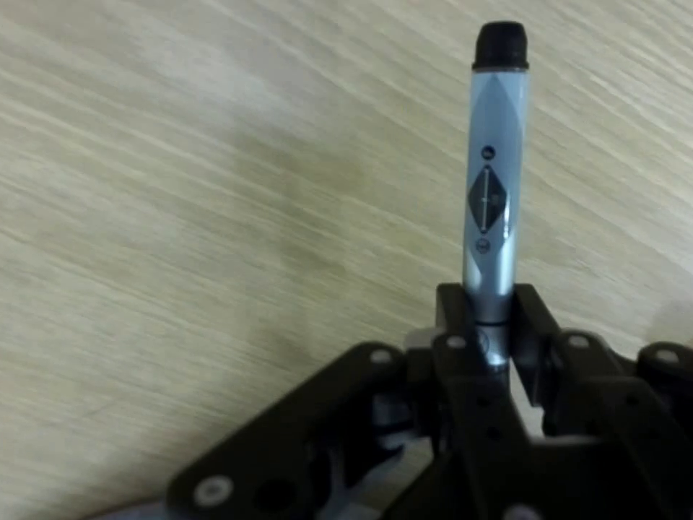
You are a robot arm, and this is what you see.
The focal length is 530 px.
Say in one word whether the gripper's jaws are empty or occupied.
Occupied

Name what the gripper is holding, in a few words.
A silvery-blue marker or pen

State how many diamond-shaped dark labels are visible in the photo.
There is one dark diamond-shaped label.

How far does the marker at pixel (496, 180) lie from the point of view of this shot?
144 millimeters

Checking: how far is the spot at (131, 126) from my camera right now?
201 millimeters

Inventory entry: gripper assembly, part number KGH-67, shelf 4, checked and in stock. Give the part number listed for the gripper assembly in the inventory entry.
The part number listed is KGH-67.

